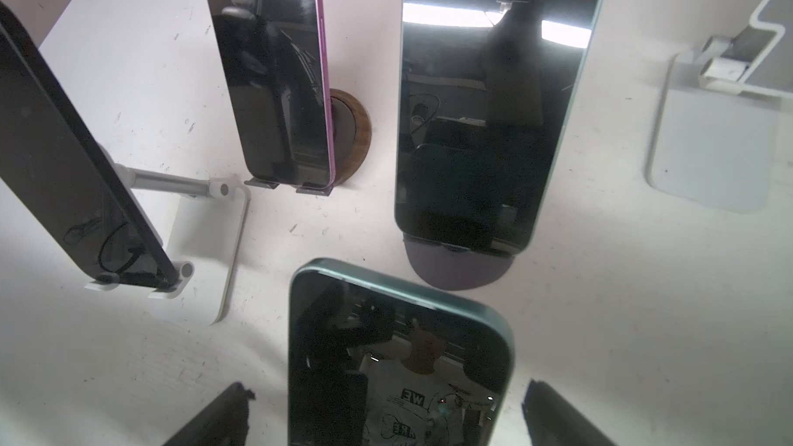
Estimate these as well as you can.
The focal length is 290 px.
(1) Is the white stand located at x=204, y=240 closer to the image's left edge than to its right edge?
Solution: yes
(2) A card covers exactly one half of the image, left or right. Which half must it be if the phone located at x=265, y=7 is showing?
Solution: right
(3) Is the phone inside a full-height crop that spans from the image's left edge to the gripper?
Solution: yes
(4) If the white stand located at x=204, y=240 were slid straight up to the top edge of the photo, would it still be in the left half?
Solution: yes
